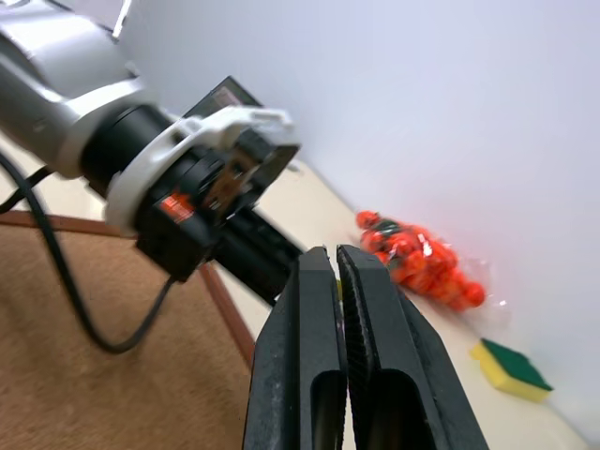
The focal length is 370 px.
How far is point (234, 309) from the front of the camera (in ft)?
1.023

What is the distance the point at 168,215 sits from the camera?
14.4 centimetres

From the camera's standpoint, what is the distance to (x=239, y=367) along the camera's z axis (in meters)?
0.263

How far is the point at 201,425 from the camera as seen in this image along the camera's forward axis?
8.31 inches

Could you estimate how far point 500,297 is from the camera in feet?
1.940

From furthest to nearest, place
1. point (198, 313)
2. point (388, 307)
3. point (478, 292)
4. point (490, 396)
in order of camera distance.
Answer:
point (478, 292) > point (490, 396) > point (198, 313) > point (388, 307)

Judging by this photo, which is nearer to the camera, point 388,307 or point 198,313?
point 388,307

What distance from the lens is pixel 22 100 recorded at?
145 millimetres

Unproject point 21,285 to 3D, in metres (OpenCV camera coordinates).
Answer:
(-0.167, 0.036, 0.224)

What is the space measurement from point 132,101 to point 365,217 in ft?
1.669

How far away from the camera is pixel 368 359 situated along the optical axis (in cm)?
6.3

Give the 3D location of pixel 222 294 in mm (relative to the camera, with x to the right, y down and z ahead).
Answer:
(-62, 60, 320)

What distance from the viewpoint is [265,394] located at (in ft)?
0.193

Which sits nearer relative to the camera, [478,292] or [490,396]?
[490,396]

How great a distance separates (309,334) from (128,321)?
0.218 metres

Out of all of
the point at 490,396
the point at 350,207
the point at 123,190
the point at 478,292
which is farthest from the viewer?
the point at 350,207

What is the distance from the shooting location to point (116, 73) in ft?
0.532

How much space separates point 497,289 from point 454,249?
9.6 cm

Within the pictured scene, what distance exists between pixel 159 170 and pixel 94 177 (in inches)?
1.59

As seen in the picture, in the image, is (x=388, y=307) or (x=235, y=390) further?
(x=235, y=390)

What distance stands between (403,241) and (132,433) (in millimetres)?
446

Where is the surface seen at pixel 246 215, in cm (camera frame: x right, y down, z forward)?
(-2.4, -0.5, 18.4)

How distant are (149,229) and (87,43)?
8.4cm
